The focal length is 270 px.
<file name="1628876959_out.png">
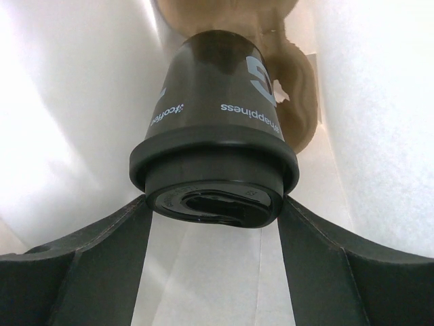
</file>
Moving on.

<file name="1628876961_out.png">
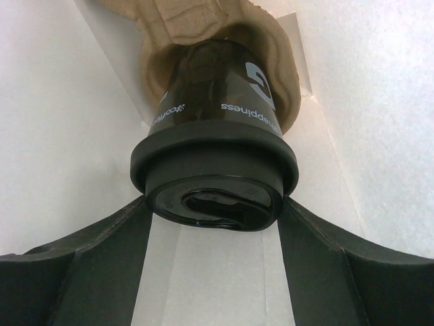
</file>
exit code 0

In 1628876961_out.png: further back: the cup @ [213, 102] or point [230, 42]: point [230, 42]
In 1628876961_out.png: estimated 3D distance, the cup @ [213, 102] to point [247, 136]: 2.9 centimetres
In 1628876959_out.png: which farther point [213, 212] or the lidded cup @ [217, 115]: point [213, 212]
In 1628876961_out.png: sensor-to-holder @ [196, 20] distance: 17.6 centimetres
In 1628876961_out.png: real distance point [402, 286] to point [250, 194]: 7.8 centimetres
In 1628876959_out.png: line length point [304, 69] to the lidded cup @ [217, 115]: 14.5 centimetres
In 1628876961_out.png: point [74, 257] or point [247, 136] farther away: point [247, 136]
